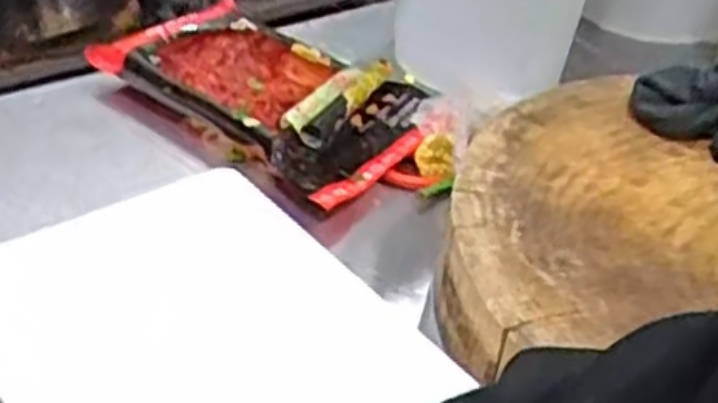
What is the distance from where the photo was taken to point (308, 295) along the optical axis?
25.78 inches

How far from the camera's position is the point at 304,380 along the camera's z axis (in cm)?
63.7

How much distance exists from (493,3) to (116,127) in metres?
0.38

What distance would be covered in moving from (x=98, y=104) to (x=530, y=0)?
422 millimetres

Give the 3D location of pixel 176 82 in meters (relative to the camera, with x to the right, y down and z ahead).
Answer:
(-0.168, -0.110, 0.904)

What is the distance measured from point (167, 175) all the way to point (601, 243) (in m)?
0.39

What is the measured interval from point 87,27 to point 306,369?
5.171 ft

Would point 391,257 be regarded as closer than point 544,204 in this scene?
No

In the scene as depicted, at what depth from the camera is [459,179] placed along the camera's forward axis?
0.70 meters

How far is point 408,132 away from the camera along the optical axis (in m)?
0.88

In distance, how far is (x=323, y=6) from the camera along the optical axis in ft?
7.60

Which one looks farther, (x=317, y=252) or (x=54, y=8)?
(x=54, y=8)

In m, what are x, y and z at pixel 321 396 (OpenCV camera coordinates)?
(-0.024, 0.127, 0.633)

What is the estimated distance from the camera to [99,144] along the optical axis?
0.88 metres

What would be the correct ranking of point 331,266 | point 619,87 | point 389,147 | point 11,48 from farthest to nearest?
point 11,48 → point 389,147 → point 619,87 → point 331,266

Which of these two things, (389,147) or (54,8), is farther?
(54,8)

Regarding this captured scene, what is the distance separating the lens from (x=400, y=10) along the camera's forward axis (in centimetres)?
104.8

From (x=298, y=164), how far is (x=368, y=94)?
93mm

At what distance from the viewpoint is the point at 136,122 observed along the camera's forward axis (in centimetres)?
89.1

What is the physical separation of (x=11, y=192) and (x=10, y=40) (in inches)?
49.35

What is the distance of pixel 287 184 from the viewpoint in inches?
31.66

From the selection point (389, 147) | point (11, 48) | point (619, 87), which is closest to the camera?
point (619, 87)

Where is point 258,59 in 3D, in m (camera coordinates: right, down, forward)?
(-0.099, -0.141, 0.969)
